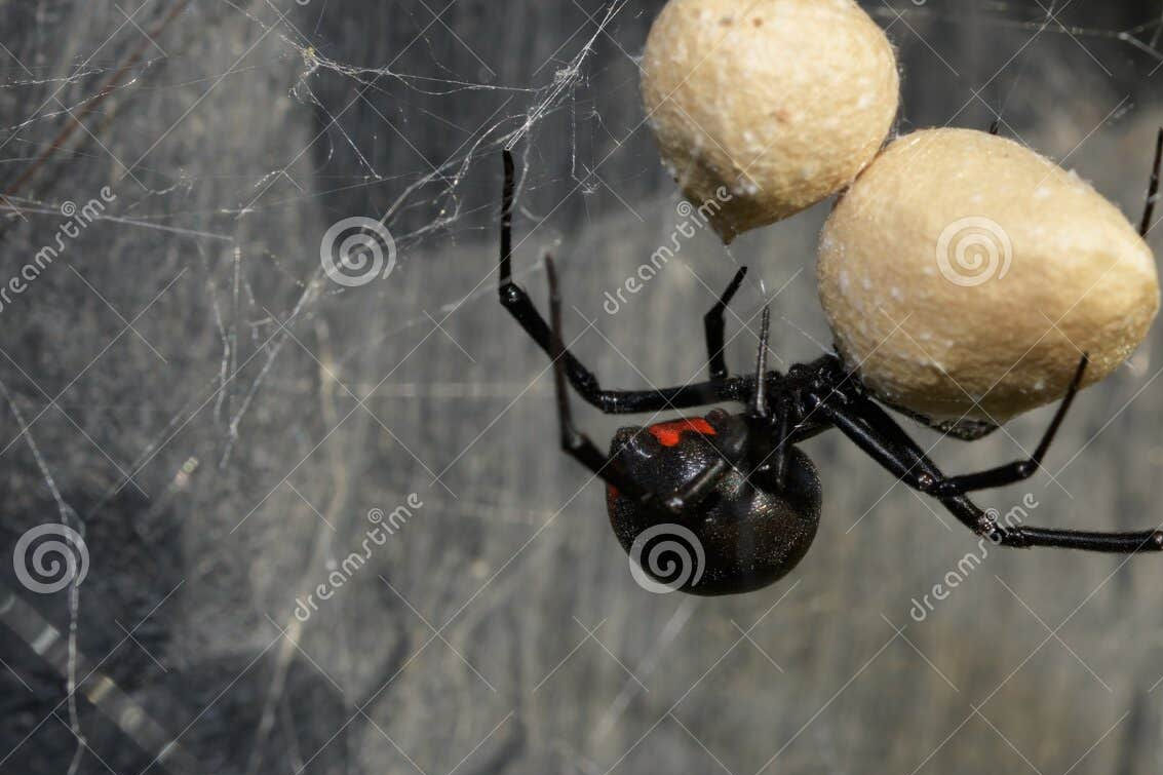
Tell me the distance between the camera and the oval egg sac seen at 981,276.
7.1 cm
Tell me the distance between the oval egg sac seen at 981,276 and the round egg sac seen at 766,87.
1.2 cm
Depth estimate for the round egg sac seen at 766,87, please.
7.2 cm
